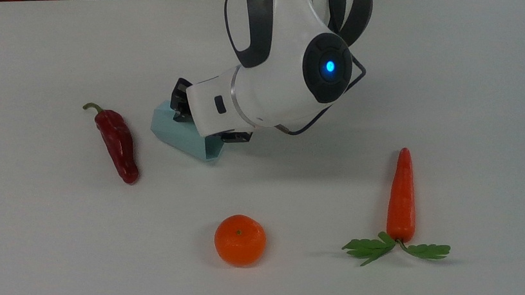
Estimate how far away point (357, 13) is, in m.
0.675
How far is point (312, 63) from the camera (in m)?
0.593
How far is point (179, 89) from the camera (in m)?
0.798
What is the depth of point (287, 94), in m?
0.617
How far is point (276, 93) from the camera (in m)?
0.627
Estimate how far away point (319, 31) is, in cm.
59.9
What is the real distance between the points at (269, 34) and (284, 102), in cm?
7.4
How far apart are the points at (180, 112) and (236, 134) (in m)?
0.089
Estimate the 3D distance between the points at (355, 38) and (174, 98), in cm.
27.0
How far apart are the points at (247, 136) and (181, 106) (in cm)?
10.6
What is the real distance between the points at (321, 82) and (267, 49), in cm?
7.3
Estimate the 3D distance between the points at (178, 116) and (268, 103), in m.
0.272
